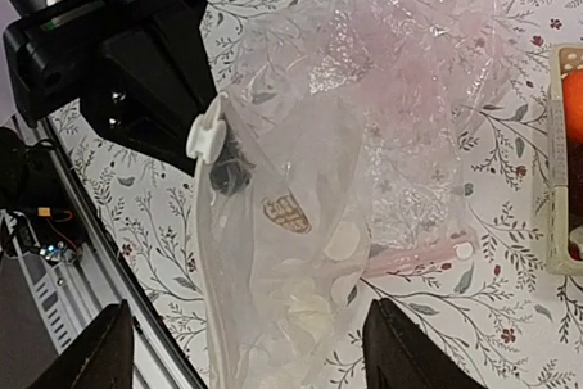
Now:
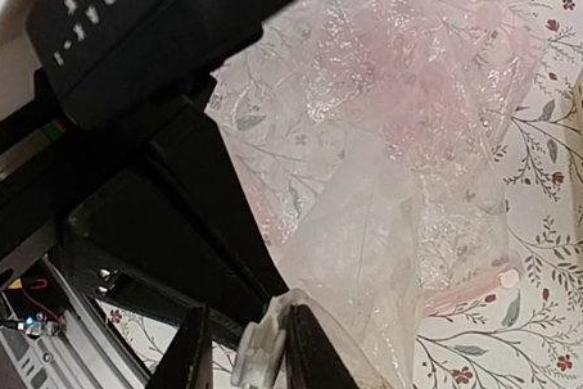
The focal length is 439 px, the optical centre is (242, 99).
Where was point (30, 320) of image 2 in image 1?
[51, 247]
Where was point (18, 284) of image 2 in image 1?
[46, 215]
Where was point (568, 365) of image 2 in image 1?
[511, 338]
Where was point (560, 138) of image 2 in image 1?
[528, 137]
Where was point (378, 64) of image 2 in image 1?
[372, 57]
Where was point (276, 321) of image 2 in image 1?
moved
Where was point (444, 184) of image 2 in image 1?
[416, 162]
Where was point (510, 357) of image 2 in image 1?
[458, 322]
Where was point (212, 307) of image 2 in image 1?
moved
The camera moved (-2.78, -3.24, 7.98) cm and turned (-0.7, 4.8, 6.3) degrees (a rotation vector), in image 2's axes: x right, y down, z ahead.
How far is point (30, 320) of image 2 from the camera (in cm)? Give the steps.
In image 1: (51, 247)
Lens distortion: too large to triangulate
Estimated depth ≈ 39.8 cm
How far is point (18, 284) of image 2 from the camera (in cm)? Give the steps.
In image 1: (46, 215)
Lens distortion: too large to triangulate
Estimated depth ≈ 41.2 cm
